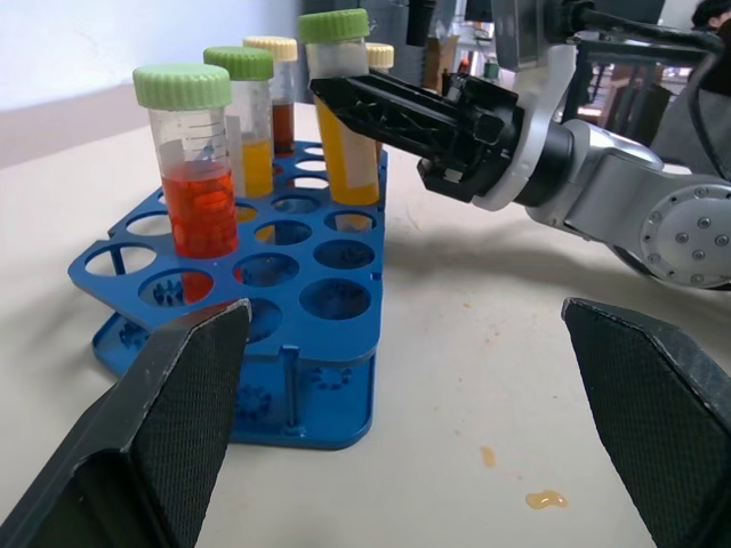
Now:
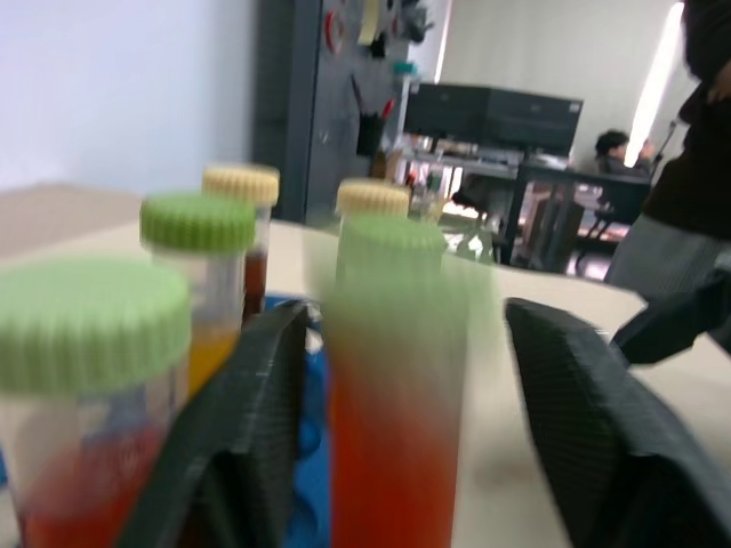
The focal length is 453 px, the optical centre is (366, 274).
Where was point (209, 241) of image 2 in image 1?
[241, 71]
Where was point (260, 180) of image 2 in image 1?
[282, 41]
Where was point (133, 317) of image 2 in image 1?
[201, 76]
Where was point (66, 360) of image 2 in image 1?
[176, 92]
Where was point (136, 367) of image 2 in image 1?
[205, 102]
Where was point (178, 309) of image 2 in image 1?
[221, 77]
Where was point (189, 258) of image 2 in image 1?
[232, 81]
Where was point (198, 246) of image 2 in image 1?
[237, 72]
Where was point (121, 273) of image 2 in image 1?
[195, 65]
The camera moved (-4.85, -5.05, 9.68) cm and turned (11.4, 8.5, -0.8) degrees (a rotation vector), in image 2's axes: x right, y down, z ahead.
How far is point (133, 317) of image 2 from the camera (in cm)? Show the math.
Match in image 1: (201, 76)
Lens distortion: small
With the camera's turn undone = (201, 76) rotated by (-11.4, -8.5, 0.8) degrees = (136, 164)
Parallax in y = 164 − 317 = -153 px
Pixels from centre = 164 − 274 = -110 px
Depth = (focal length × move down − pixels from centre × move ahead) / parallax = (453 × (-5.05) − (-110) × 9.68) / (-153) = (-2287.65 − (-1064.8)) / (-153) = -1222.85 / (-153) = 8.0 cm
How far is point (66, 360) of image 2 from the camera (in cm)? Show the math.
Match in image 1: (176, 92)
Lens distortion: small
With the camera's turn undone = (176, 92) rotated by (-11.4, -8.5, 0.8) degrees = (108, 178)
Parallax in y = 178 − 360 = -182 px
Pixels from centre = 178 − 274 = -96 px
Depth = (focal length × move down − pixels from centre × move ahead) / parallax = (453 × (-5.05) − (-96) × 9.68) / (-182) = (-2287.65 − (-929.28)) / (-182) = -1358.37 / (-182) = 7.5 cm
